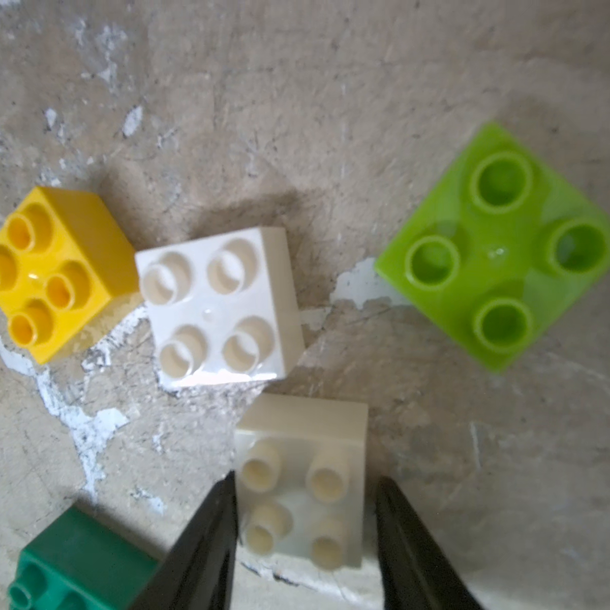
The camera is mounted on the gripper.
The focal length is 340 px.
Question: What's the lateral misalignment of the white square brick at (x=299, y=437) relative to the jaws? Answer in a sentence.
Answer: Measured sideways from the fingers, the position of the white square brick at (x=299, y=437) is 0.1 cm to the left.

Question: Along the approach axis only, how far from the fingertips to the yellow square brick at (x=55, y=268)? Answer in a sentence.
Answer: Along the tool axis, the yellow square brick at (x=55, y=268) sits beyond the tool tip by 1.7 cm.

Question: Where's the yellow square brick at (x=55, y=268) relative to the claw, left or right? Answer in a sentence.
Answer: The lateral correction needed for the yellow square brick at (x=55, y=268) is to the left.

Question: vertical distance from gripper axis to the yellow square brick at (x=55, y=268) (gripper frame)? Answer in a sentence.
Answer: The gripper's vertical error to the yellow square brick at (x=55, y=268), expressed in its own frame, is 5.7 cm up.

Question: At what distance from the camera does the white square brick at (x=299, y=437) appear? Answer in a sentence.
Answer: The image puts the white square brick at (x=299, y=437) at a depth of 8.0 cm.

